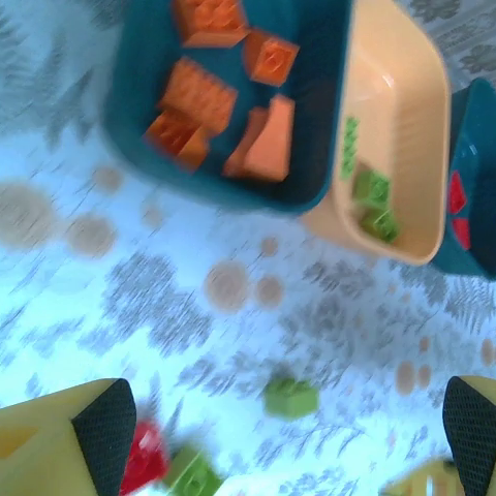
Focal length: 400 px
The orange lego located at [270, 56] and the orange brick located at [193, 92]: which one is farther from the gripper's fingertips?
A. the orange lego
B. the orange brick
A. the orange lego
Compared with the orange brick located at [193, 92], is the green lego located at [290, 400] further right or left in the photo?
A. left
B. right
B. right
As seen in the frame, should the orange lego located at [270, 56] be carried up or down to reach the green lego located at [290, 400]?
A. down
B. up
A. down
